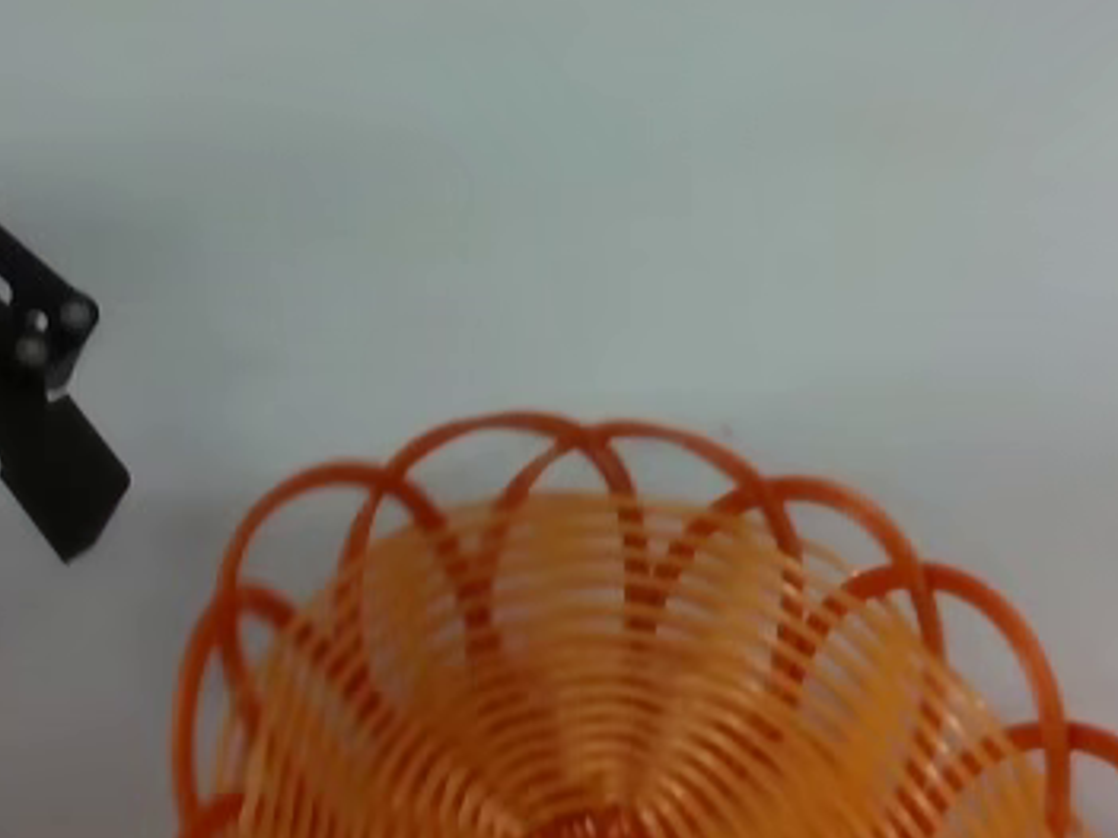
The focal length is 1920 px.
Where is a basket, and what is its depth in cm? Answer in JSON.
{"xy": [364, 527], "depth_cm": 30.2}
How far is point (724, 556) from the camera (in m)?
0.302
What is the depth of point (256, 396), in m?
0.381
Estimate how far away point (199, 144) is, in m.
0.454
